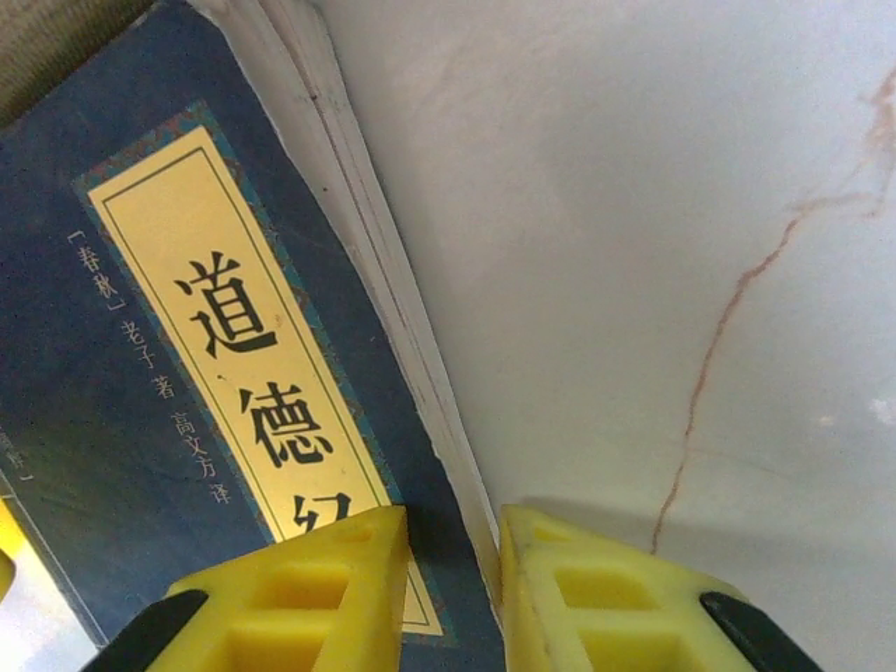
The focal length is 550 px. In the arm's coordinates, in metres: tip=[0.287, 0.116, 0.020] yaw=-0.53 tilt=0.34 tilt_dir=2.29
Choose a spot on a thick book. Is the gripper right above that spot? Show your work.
Thick book: at (206, 402)
Going straight down, the gripper lands at: (453, 532)
Gap right in the image ≈ -0.045 m
Gap up in the image ≈ 0.019 m
Image right, in the arm's axes = (cos(yaw), sin(yaw)) = (cos(-0.53), sin(-0.53)) = (0.863, -0.506)
Image up, in the arm's axes = (-sin(yaw), cos(yaw)) = (0.506, 0.863)
Move = gap right × image right + gap up × image up = -0.045 × (0.863, -0.506) + 0.019 × (0.506, 0.863) = (-0.029, 0.039) m
Goal = tip + move = (0.287, 0.116) + (-0.029, 0.039) = (0.258, 0.155) m
Distance to move = √((-0.029)² + 0.039²) = 0.049 m
Lined up (within 0.02 m)? 0.049 ≥ 0.02, so no
